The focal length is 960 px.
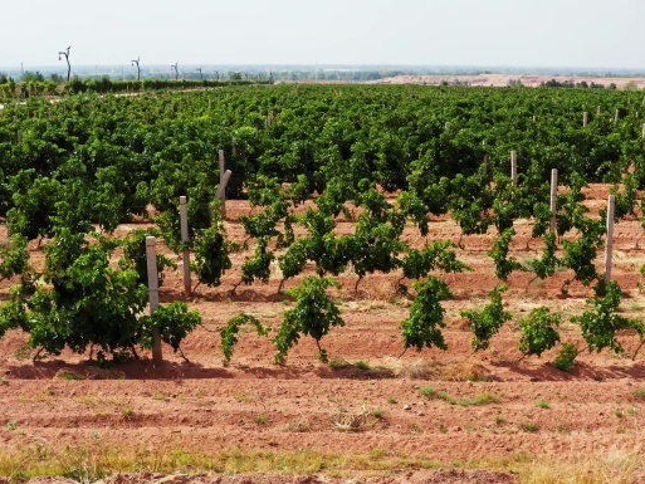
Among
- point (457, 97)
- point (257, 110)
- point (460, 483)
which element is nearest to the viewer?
point (460, 483)

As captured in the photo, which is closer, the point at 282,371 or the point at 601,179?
the point at 282,371

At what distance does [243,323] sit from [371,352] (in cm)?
167

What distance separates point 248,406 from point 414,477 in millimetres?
2425

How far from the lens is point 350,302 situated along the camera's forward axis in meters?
14.3

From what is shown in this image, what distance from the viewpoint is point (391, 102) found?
4601 cm

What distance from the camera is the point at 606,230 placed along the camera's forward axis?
1558 cm

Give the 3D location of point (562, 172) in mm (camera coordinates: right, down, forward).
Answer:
(5901, -1700, 23695)

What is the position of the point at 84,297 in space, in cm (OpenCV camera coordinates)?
(-275, 64, 1106)

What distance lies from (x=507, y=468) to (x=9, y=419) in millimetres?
4715

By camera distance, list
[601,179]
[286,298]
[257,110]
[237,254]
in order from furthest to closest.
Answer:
[257,110] → [601,179] → [237,254] → [286,298]

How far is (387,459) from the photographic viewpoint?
27.7 feet

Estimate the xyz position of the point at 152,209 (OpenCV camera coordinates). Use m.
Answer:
(-3.98, -0.77, 22.41)

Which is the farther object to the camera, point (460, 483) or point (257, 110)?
point (257, 110)

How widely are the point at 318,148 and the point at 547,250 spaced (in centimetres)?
1087

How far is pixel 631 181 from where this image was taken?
19120 millimetres

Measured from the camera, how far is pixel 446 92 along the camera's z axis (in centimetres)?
6455

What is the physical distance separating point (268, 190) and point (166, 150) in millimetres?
5035

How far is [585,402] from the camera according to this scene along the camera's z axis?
32.8 ft

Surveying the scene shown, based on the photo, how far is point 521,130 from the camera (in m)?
31.1

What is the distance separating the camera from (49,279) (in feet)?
38.1

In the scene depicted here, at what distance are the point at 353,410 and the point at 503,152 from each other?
14.8 meters

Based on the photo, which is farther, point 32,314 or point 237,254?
point 237,254
